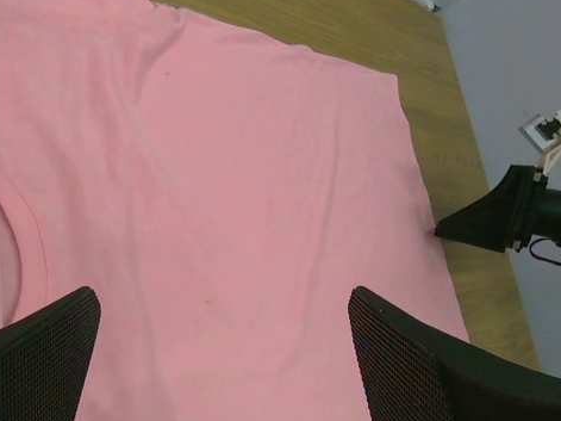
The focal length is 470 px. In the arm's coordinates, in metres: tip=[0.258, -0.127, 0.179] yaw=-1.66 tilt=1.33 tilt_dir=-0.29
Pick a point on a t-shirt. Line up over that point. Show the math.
T-shirt: pixel (217, 174)
Spot straight below the gripper: (48, 350)
Gap right in the image ≈ 0.117 m
Gap up in the image ≈ 0.155 m
Image right, in the arm's axes = (cos(yaw), sin(yaw)) = (cos(-1.66), sin(-1.66)) = (-0.089, -0.996)
Image up, in the arm's axes = (-sin(yaw), cos(yaw)) = (0.996, -0.089)
Move = gap right · image right + gap up · image up = 0.117 · (-0.089, -0.996) + 0.155 · (0.996, -0.089) = (0.144, -0.130) m
Goal = tip + move = (0.258, -0.127) + (0.144, -0.130) = (0.402, -0.257) m
Length of the move = √(0.144² + (-0.130)²) = 0.194 m
Lined up already (within 0.02 m)? 0.194 ≥ 0.02, so no
